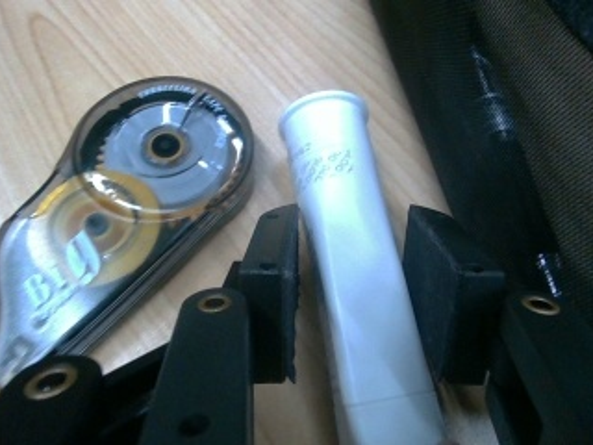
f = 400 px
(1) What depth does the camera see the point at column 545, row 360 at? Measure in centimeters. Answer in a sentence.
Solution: The point at column 545, row 360 sits 5.4 cm from the camera.
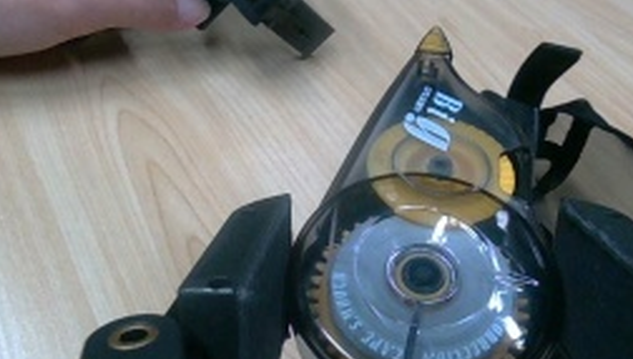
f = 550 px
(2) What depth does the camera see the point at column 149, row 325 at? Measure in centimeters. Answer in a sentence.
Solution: The point at column 149, row 325 sits 7.0 cm from the camera.
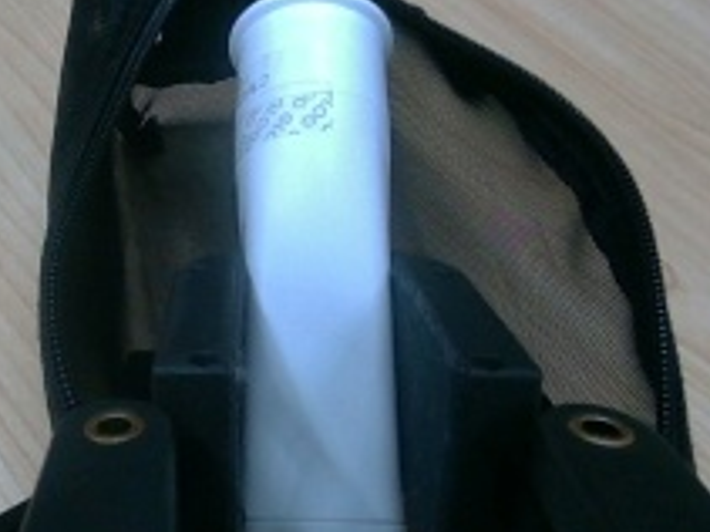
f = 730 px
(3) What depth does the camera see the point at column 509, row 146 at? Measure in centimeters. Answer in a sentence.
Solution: The point at column 509, row 146 sits 13.9 cm from the camera.
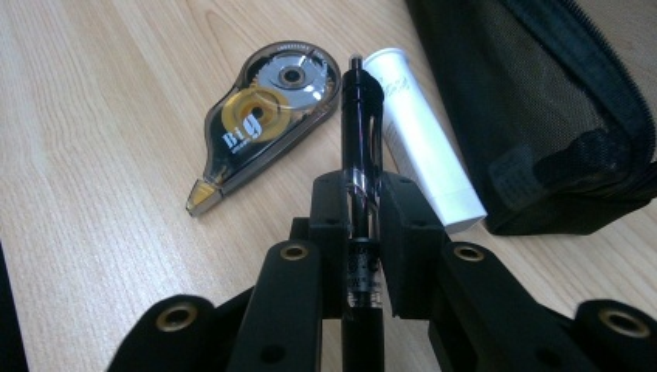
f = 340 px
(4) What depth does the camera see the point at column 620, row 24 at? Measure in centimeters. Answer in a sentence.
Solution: The point at column 620, row 24 sits 23.2 cm from the camera.
